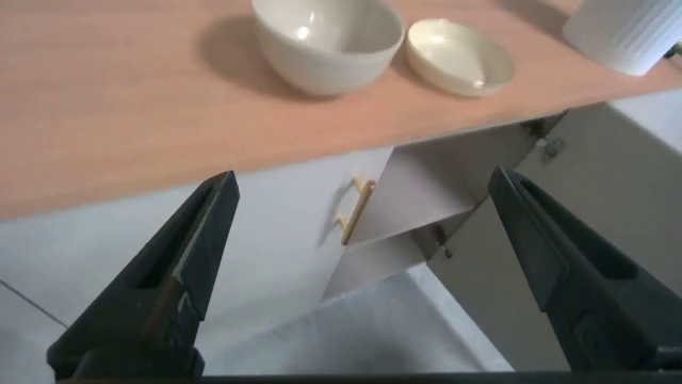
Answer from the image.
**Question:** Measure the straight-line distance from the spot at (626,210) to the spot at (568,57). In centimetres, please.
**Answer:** 27.4 cm

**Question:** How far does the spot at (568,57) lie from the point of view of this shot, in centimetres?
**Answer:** 57.6 cm

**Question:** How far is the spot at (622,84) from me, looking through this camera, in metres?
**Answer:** 0.555 m

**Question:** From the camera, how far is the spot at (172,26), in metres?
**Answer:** 0.355 m

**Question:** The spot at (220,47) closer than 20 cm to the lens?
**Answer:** nope

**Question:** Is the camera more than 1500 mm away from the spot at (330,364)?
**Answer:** nope

